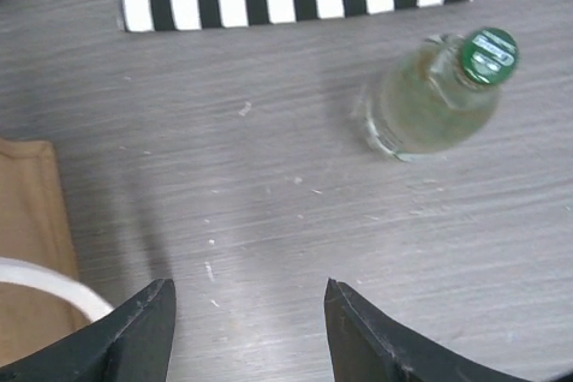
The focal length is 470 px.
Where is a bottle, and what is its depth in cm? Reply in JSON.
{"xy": [436, 96], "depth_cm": 24.6}
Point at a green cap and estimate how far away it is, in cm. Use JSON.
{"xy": [490, 49], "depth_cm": 21.3}
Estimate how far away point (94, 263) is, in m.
0.395
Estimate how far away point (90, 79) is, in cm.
38.9
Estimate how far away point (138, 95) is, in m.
0.388
